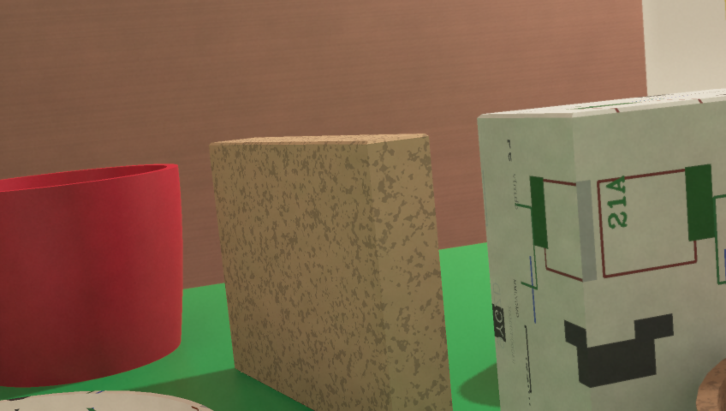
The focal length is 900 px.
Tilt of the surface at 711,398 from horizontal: 0°
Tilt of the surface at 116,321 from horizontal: 82°
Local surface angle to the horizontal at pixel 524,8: 90°
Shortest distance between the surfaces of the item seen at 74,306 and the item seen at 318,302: 3.6 cm
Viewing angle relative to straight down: 83°
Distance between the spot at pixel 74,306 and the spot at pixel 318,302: 12.1 cm
